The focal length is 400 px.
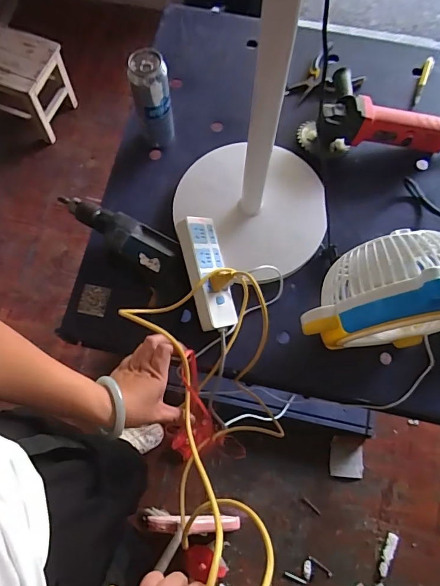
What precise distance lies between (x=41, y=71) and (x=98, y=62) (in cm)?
28.2

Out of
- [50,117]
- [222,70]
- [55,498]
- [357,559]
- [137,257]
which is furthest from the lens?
[50,117]

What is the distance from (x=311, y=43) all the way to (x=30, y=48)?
100.6cm

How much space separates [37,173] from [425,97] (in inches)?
50.32

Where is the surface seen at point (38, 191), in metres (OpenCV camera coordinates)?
(-0.647, -0.359, 1.446)

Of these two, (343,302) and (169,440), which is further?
(169,440)

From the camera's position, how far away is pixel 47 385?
0.402m

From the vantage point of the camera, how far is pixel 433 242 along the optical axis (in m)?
0.535

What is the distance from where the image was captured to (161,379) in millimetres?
501

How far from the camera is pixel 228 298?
67.6 cm

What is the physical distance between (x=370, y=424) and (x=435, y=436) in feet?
0.781

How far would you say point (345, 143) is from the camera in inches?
30.96

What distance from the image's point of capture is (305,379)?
0.690 metres

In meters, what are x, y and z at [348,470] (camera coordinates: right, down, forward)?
(0.380, 0.527, 1.173)

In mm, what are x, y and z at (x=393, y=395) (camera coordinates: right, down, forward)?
(285, 171, 667)

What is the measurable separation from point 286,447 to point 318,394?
565mm

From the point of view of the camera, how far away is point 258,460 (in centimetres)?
117.3

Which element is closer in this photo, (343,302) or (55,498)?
(55,498)

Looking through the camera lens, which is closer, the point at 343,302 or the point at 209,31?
the point at 343,302

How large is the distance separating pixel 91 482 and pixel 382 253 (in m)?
0.462

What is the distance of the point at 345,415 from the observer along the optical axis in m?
1.177

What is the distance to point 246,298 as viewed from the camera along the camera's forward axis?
680 mm

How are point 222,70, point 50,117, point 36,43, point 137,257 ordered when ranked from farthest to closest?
point 50,117
point 36,43
point 222,70
point 137,257
